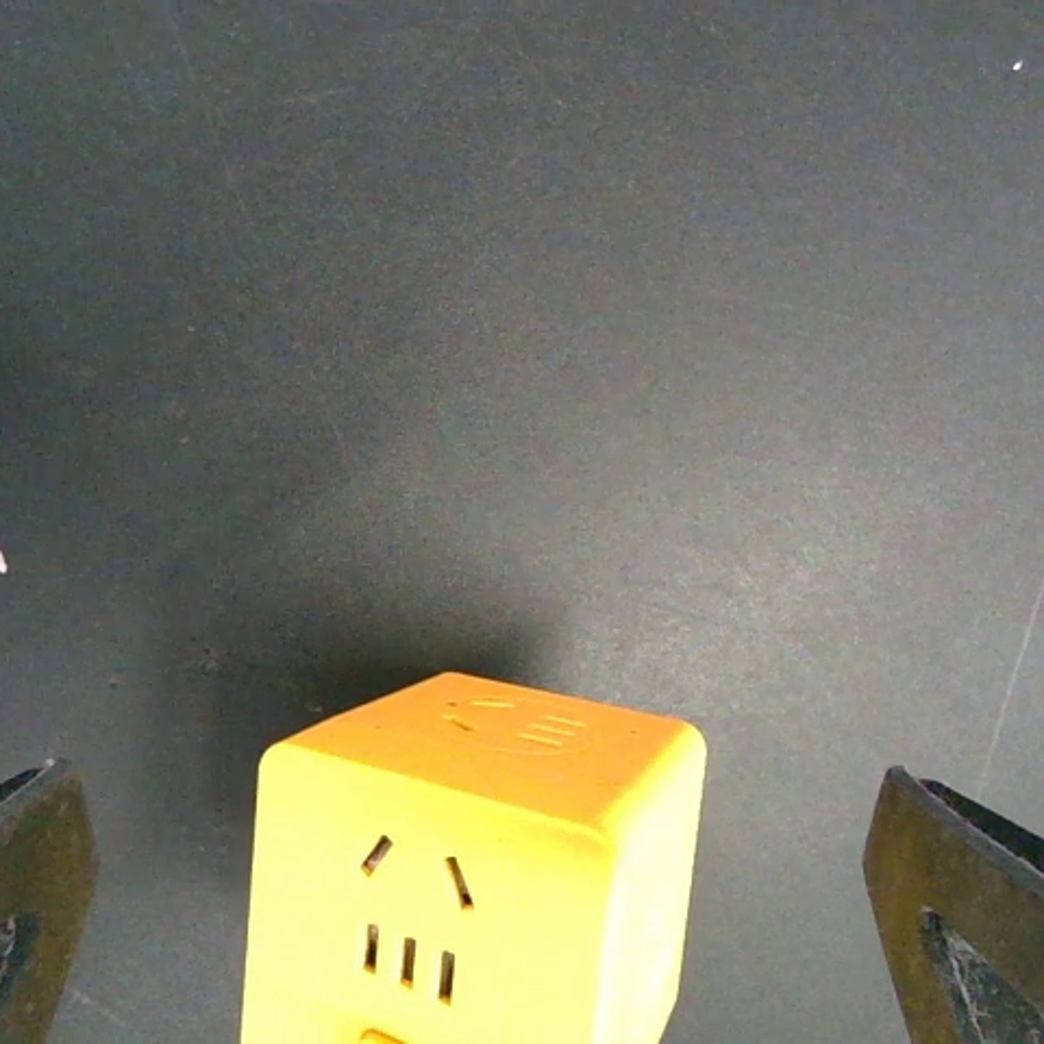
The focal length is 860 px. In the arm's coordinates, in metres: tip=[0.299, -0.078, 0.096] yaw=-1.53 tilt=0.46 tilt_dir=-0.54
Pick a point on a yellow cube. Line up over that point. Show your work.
Yellow cube: pixel (477, 847)
Spot straight below the gripper: (414, 716)
Offset right in the picture ≈ 0.005 m
Offset up in the picture ≈ -0.012 m
Picture right, in the arm's axes = (cos(yaw), sin(yaw)) = (cos(-1.53), sin(-1.53)) = (0.041, -0.999)
Picture up, in the arm's axes = (-sin(yaw), cos(yaw)) = (0.999, 0.041)
Move = offset right × picture right + offset up × picture up = 0.005 × (0.041, -0.999) + (-0.012) × (0.999, 0.041) = (-0.012, -0.005) m
New position = tip + move = (0.299, -0.078) + (-0.012, -0.005) = (0.287, -0.083) m
Length of the move = √((-0.012)² + (-0.005)²) = 0.013 m
Lined up already (within 0.02 m)? 0.013 < 0.02, so yes
